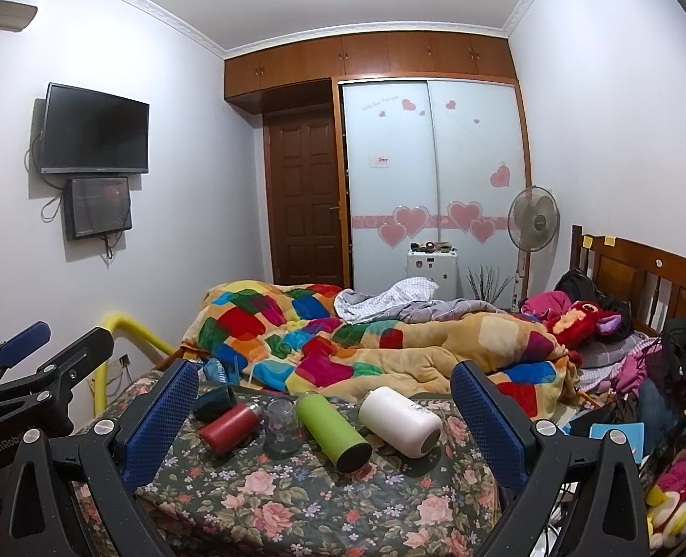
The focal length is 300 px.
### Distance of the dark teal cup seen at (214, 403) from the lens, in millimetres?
Estimated at 521mm.

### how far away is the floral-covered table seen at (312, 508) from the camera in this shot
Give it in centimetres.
Its depth is about 35.1cm.

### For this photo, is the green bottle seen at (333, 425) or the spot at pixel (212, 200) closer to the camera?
Should be the green bottle seen at (333, 425).

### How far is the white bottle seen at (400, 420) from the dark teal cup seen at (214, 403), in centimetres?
Estimated: 35.6cm.

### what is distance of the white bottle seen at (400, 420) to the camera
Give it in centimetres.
Its depth is about 44.0cm.

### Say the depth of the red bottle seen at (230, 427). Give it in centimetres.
That's 46.2cm.

